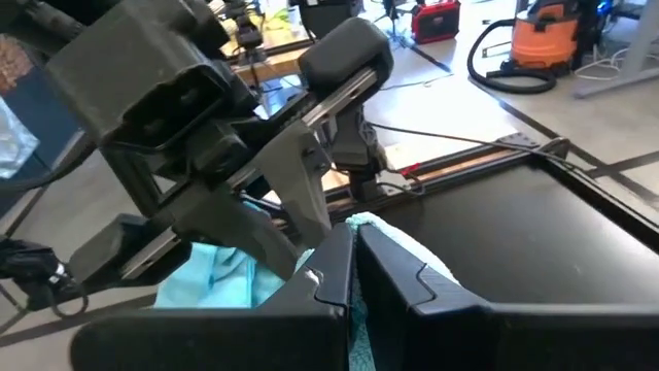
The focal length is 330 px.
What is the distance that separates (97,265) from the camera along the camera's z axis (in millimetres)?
157

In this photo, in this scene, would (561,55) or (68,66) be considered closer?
(68,66)

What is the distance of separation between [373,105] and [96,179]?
231.3cm

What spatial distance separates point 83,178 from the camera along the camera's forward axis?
2.704 m

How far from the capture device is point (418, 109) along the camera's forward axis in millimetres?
2607

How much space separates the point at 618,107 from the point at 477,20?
2.272 m

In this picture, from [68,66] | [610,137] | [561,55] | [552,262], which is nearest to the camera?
[68,66]

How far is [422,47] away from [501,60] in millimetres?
943

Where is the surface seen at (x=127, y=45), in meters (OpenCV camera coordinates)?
(-0.071, -0.049, 0.117)

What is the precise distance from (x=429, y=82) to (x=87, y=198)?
2905 millimetres

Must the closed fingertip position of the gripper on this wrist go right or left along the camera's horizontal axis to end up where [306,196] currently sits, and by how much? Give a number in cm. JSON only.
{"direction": "left", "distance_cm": 2.0}

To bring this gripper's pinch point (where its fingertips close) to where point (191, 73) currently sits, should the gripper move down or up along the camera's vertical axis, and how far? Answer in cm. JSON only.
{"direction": "up", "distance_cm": 5.9}

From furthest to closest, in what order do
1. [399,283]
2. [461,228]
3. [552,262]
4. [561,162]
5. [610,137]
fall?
[610,137]
[561,162]
[461,228]
[552,262]
[399,283]

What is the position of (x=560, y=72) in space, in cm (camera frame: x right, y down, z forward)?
(188.7, -90.3, 269.6)

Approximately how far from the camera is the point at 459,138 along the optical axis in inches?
30.15

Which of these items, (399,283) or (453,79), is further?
(453,79)

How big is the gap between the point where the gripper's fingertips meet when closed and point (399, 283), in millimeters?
42

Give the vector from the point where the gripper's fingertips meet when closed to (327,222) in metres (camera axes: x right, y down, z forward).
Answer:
(-0.011, 0.000, 0.055)

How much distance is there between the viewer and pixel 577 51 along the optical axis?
2712 mm

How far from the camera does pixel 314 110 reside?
17.3cm

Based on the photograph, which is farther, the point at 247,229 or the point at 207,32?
the point at 247,229

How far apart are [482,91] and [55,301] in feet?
9.499

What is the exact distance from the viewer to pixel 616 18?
2.745 meters

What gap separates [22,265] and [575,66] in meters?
3.475

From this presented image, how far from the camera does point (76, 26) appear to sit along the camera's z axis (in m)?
0.146

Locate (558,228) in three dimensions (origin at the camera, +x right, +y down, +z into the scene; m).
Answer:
(0.382, 0.073, 0.551)

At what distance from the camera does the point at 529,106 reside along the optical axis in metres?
2.390
